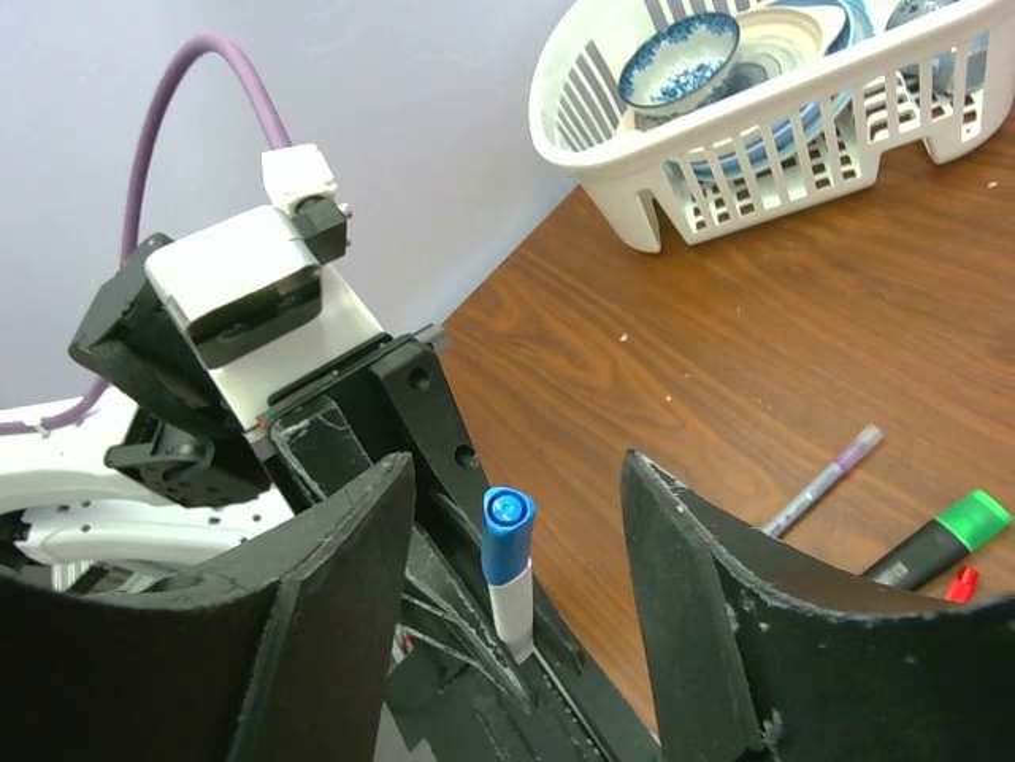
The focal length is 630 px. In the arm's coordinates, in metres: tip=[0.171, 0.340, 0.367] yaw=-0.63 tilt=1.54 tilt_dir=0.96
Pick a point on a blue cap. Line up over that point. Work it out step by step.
Blue cap: pixel (509, 508)
Where the gripper would land: (788, 713)
Error right in the image ≈ 0.000 m
Error up in the image ≈ -0.011 m (measured parallel to the ground, though from here the point appears above the landing spot)
Image right, in the arm's axes = (cos(yaw), sin(yaw)) = (cos(-0.63), sin(-0.63)) = (0.808, -0.589)
Image up, in the arm's axes = (-sin(yaw), cos(yaw)) = (0.589, 0.808)
Move = error right × image right + error up × image up = 0.000 × (0.808, -0.589) + (-0.011) × (0.589, 0.808) = (-0.006, -0.009) m
New position = tip + move = (0.171, 0.340) + (-0.006, -0.009) = (0.165, 0.331) m
Length of the move = √((-0.006)² + (-0.009)²) = 0.011 m
Lined up before moving (within 0.02 m)? 0.011 < 0.02, so yes
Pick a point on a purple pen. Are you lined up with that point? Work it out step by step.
Purple pen: pixel (865, 443)
Where the gripper would land: (788, 713)
Error right in the image ≈ 0.096 m
Error up in the image ≈ 0.163 m
Image right, in the arm's axes = (cos(yaw), sin(yaw)) = (cos(-0.63), sin(-0.63)) = (0.808, -0.589)
Image up, in the arm's axes = (-sin(yaw), cos(yaw)) = (0.589, 0.808)
Move = error right × image right + error up × image up = 0.096 × (0.808, -0.589) + 0.163 × (0.589, 0.808) = (0.174, 0.075) m
New position = tip + move = (0.171, 0.340) + (0.174, 0.075) = (0.345, 0.415) m
Length of the move = √(0.174² + 0.075²) = 0.189 m
Lined up (within 0.02 m)? 0.189 ≥ 0.02, so no
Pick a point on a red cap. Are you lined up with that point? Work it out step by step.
Red cap: pixel (963, 586)
Where the gripper would land: (788, 713)
Error right in the image ≈ 0.118 m
Error up in the image ≈ 0.056 m
Image right, in the arm's axes = (cos(yaw), sin(yaw)) = (cos(-0.63), sin(-0.63)) = (0.808, -0.589)
Image up, in the arm's axes = (-sin(yaw), cos(yaw)) = (0.589, 0.808)
Move = error right × image right + error up × image up = 0.118 × (0.808, -0.589) + 0.056 × (0.589, 0.808) = (0.128, -0.024) m
New position = tip + move = (0.171, 0.340) + (0.128, -0.024) = (0.299, 0.316) m
Length of the move = √(0.128² + (-0.024)²) = 0.130 m
Lined up (within 0.02 m)? 0.130 ≥ 0.02, so no
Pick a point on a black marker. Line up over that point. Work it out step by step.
Black marker: pixel (977, 516)
Where the gripper would land: (788, 713)
Error right in the image ≈ 0.139 m
Error up in the image ≈ 0.093 m
Image right, in the arm's axes = (cos(yaw), sin(yaw)) = (cos(-0.63), sin(-0.63)) = (0.808, -0.589)
Image up, in the arm's axes = (-sin(yaw), cos(yaw)) = (0.589, 0.808)
Move = error right × image right + error up × image up = 0.139 × (0.808, -0.589) + 0.093 × (0.589, 0.808) = (0.167, -0.007) m
New position = tip + move = (0.171, 0.340) + (0.167, -0.007) = (0.338, 0.333) m
Length of the move = √(0.167² + (-0.007)²) = 0.167 m
Lined up before moving (within 0.02 m)? 0.167 ≥ 0.02, so no
